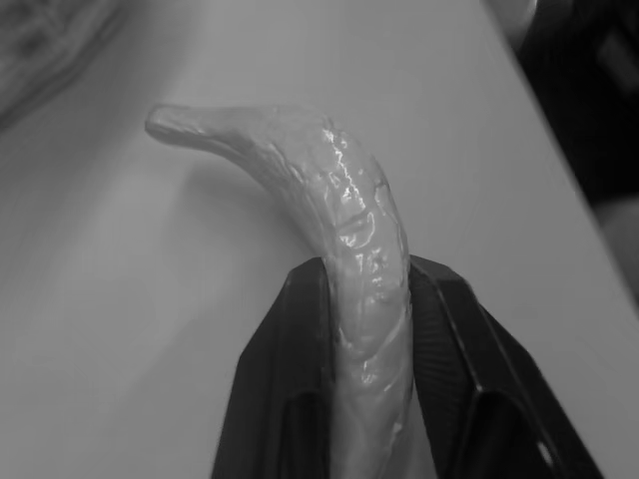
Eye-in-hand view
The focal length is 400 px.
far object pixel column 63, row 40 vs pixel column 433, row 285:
pixel column 63, row 40
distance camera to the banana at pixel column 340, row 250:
3.3 inches
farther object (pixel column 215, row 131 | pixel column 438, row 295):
pixel column 215, row 131
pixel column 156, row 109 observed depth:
4.8 inches
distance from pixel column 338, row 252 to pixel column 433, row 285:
0.8 inches
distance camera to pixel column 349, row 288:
3.1 inches
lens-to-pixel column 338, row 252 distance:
3.3 inches
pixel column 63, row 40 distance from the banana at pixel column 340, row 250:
4.6 inches
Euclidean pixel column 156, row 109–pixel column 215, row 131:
1.1 inches
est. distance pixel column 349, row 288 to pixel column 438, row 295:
0.7 inches
